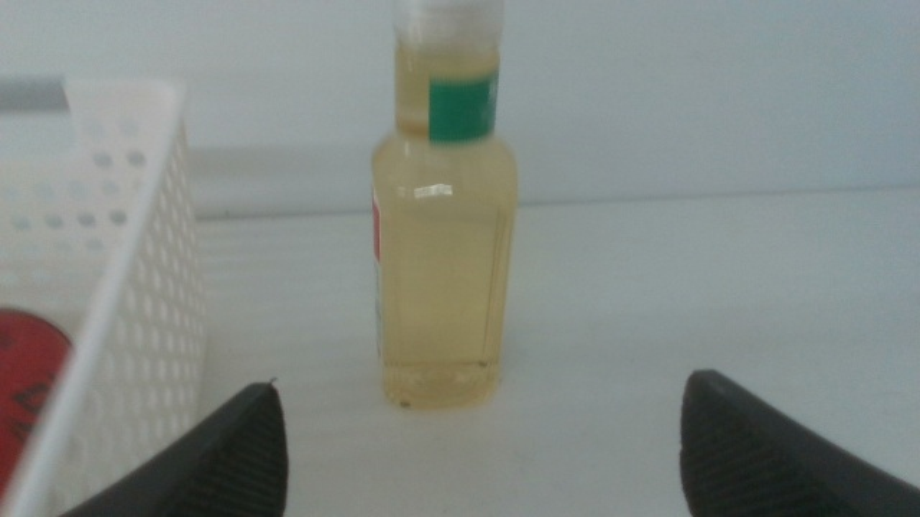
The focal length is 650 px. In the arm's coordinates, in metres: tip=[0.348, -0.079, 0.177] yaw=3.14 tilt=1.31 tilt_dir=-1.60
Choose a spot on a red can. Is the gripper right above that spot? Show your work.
Red can: pixel (26, 388)
Spot straight below the gripper: below the picture
Offset right in the picture: about -0.161 m
Offset up in the picture: about 0.096 m
Picture right, in the arm's axes = (cos(yaw), sin(yaw)) = (cos(3.14), sin(3.14)) = (-1.000, 0.002)
Picture up, in the arm's axes = (-sin(yaw), cos(yaw)) = (-0.002, -1.000)
Move = offset right * picture right + offset up * picture up = -0.161 * (-1.000, 0.002) + 0.096 * (-0.002, -1.000) = (0.161, -0.096) m
Goal = tip + move = (0.348, -0.079) + (0.161, -0.096) = (0.509, -0.175) m
Distance to move = sqrt(0.161^2 + (-0.096)^2) = 0.187 m
Lined up (within 0.02 m)? 0.187 >= 0.02, so no
